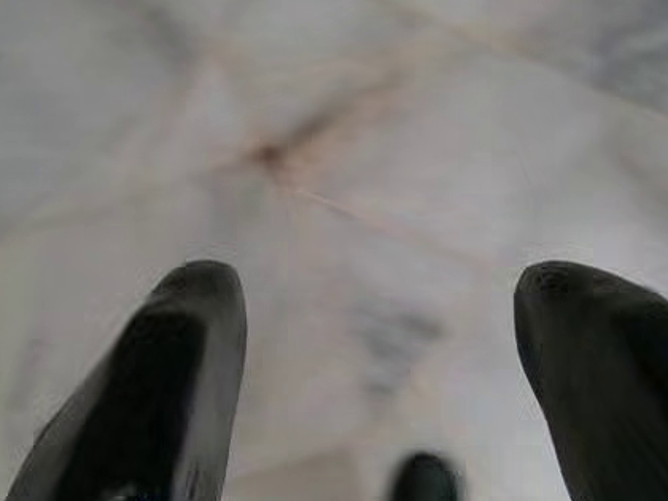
1. How much farther from the camera is the point at (298,8) than the point at (279,374)?
13.9 cm
2. what is distance of the point at (186,11) to the camera
79.6 cm
3. I'd like to know how much farther the point at (574,97) is than the point at (625,331) from where the camera is.
70.8 cm
4. the depth at the point at (357,484)?
61.9 cm
